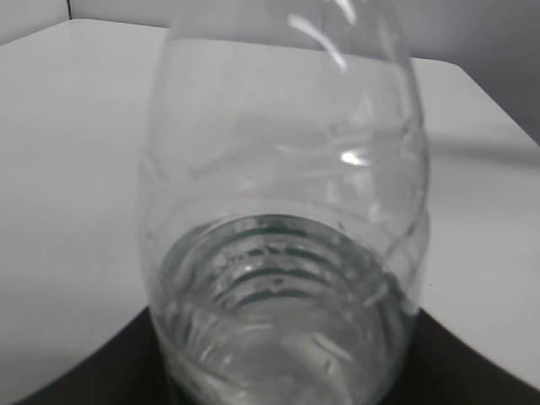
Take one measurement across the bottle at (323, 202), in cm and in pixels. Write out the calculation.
Real span ≈ 20.1 cm
Edge pixels: (139, 202), (425, 202)
Span in pixels = 425 − 139 = 286 px
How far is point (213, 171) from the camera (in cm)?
31.3
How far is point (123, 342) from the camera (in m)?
0.09
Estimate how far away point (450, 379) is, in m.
0.07
